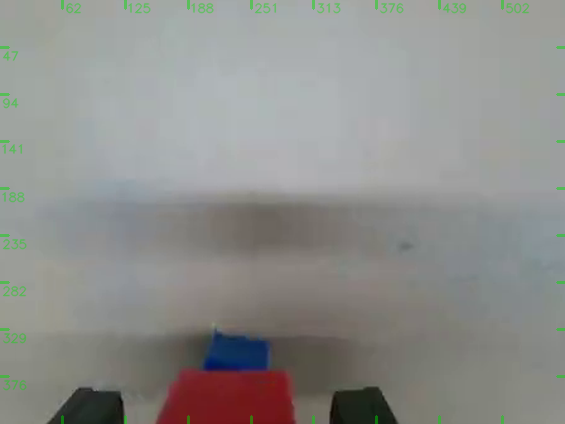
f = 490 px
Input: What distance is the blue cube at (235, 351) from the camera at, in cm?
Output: 24.8
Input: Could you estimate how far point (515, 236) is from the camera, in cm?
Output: 26.4
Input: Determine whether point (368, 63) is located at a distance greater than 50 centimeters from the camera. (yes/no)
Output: No.
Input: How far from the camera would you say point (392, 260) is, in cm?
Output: 26.2
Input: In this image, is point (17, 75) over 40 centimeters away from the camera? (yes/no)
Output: No.
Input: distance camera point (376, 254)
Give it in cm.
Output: 26.1
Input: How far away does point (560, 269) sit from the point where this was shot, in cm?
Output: 26.6
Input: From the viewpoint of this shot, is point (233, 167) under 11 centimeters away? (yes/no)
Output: No.
